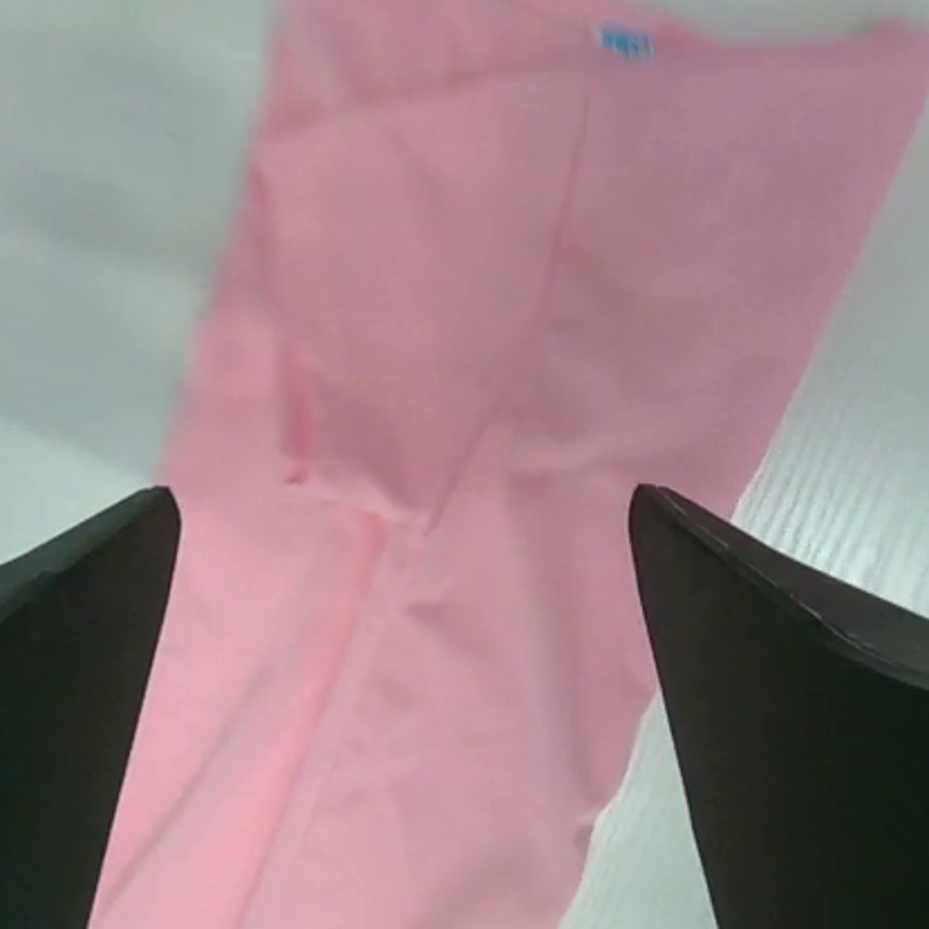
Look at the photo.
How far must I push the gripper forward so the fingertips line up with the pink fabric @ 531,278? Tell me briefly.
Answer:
About 169 millimeters.
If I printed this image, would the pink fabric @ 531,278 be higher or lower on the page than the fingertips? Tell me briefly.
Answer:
The pink fabric @ 531,278 is higher in the image.
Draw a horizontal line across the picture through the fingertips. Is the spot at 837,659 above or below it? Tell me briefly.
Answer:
In the picture, the spot at 837,659 is below the fingertips.
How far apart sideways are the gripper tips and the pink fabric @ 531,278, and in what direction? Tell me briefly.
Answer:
About 48 millimeters right, I think.
